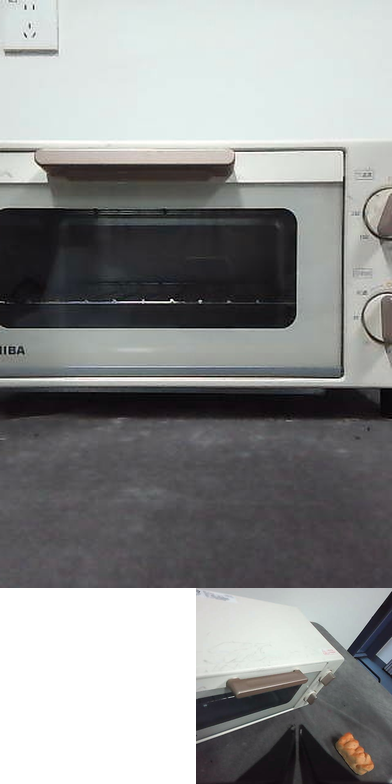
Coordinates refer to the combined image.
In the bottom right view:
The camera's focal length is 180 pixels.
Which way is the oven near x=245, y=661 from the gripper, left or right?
Left.

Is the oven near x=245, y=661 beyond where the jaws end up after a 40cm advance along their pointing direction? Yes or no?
No.

